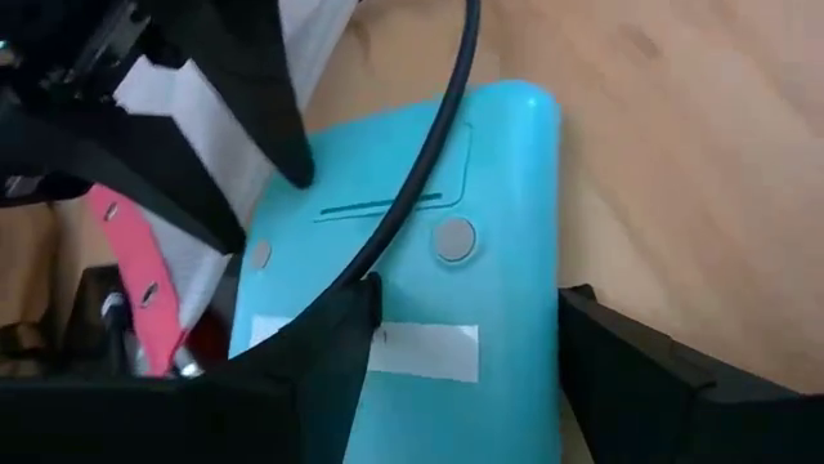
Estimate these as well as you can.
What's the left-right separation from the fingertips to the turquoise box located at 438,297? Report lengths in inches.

0.2in to the left

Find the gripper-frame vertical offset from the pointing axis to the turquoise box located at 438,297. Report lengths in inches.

0.4in up

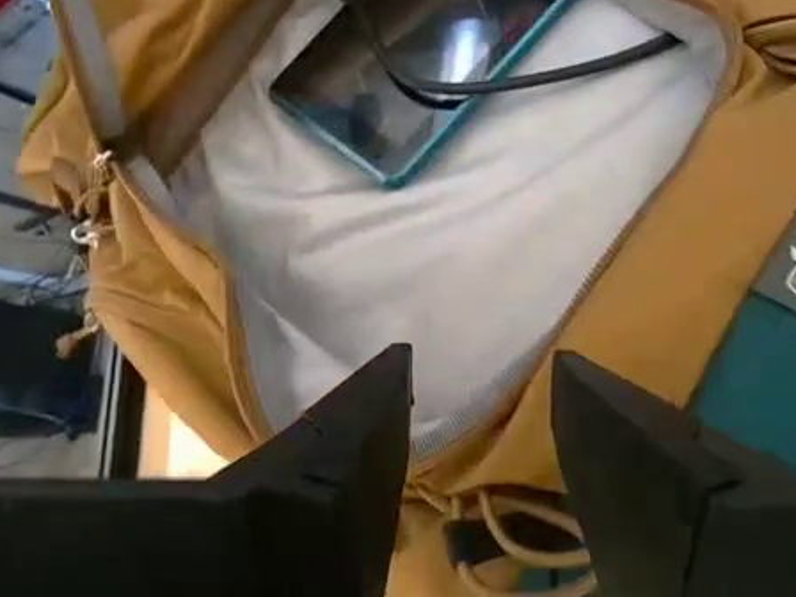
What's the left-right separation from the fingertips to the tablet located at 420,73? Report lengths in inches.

0.5in to the left

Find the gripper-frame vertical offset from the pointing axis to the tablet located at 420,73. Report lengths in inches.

2.2in up

